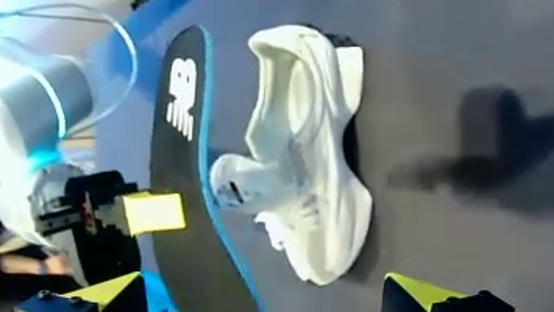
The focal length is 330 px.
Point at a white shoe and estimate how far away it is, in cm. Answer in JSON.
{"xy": [297, 184], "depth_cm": 30.7}
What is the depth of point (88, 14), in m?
1.882
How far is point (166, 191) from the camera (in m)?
0.209
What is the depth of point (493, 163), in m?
0.266
